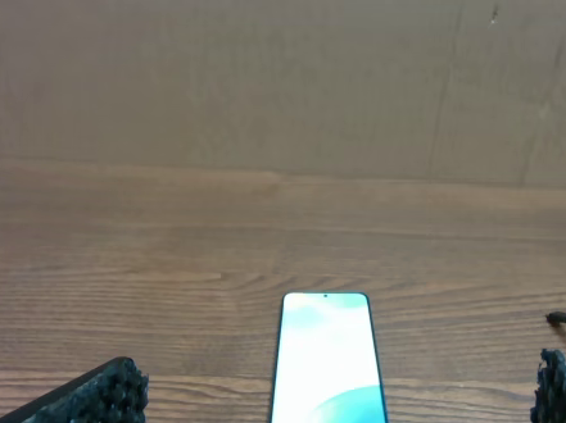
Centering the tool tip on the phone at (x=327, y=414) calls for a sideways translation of 1.0 cm left.
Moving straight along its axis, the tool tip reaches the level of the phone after 11.6 cm.
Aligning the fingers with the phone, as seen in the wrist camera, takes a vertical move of 15.0 cm down.
